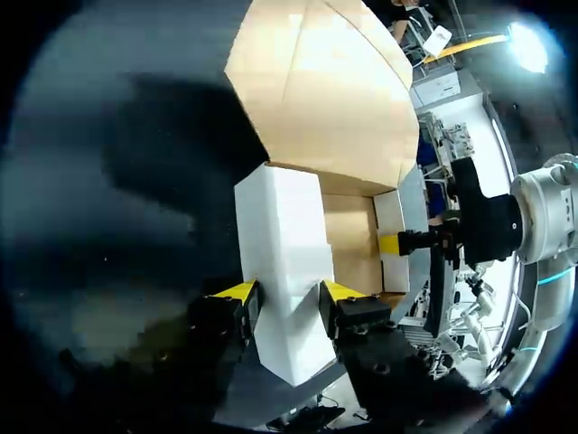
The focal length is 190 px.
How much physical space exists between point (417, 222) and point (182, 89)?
0.535 meters

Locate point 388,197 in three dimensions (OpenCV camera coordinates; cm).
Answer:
(12.5, -1.9, 22.0)

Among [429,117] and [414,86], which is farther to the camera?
[429,117]

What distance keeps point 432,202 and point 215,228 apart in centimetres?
441.6

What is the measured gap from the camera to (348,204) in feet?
0.664

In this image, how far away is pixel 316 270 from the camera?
0.110 meters

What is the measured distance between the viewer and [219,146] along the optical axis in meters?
0.124

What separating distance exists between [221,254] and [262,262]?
2.9cm

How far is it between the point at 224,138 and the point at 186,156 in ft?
0.108

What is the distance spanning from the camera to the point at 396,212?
0.699 ft

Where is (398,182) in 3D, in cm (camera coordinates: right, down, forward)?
(13.1, -3.6, 20.3)

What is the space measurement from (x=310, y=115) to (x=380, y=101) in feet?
0.297

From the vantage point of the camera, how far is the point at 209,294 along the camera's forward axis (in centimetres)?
10.4

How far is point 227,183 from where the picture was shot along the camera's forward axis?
0.409 feet

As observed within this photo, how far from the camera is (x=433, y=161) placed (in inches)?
125.34

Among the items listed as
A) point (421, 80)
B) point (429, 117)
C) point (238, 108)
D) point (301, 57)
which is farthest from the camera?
point (429, 117)

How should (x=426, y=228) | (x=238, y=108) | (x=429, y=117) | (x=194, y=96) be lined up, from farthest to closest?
(x=429, y=117)
(x=426, y=228)
(x=238, y=108)
(x=194, y=96)

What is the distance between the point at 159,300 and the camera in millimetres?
83

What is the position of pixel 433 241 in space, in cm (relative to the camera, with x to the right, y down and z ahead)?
(15.3, 3.2, 16.1)

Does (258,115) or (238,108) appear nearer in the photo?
(258,115)

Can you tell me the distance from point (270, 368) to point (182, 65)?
0.249 meters

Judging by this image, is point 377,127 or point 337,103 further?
point 377,127

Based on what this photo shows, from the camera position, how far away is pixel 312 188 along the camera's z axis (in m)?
0.119
